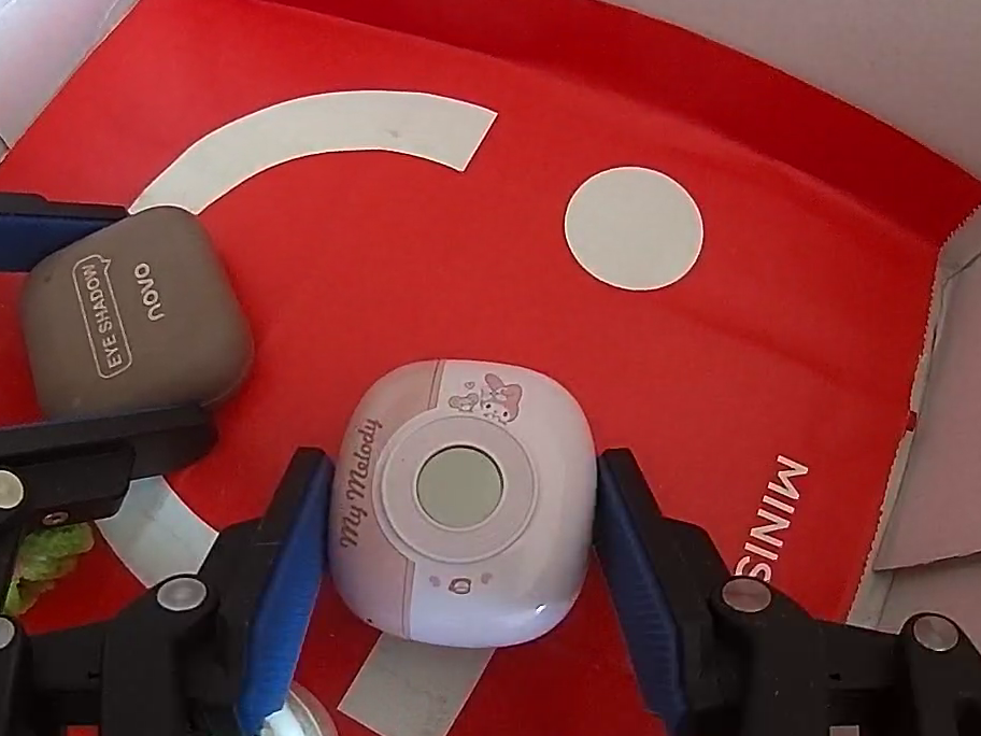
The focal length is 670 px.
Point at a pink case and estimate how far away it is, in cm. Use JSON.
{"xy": [460, 497], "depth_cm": 10.0}
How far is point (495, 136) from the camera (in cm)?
15.9
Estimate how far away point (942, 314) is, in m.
0.128
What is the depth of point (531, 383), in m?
0.112
